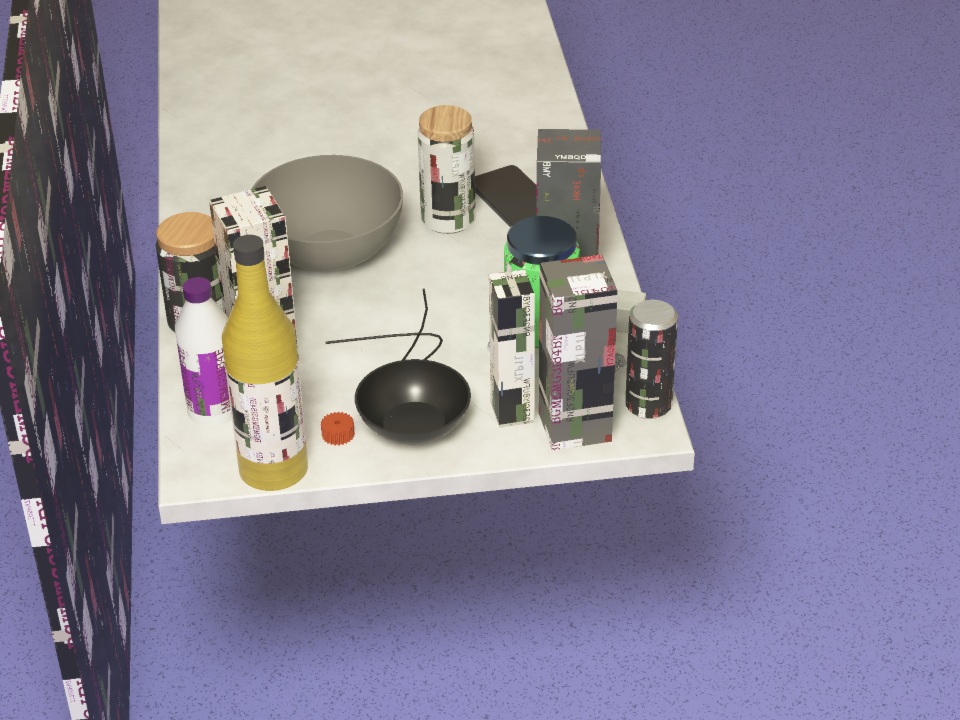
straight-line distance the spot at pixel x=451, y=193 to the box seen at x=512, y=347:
0.38 m
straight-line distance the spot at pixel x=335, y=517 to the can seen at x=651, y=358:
1.00 m
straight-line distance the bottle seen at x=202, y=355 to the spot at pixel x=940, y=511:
1.36 m
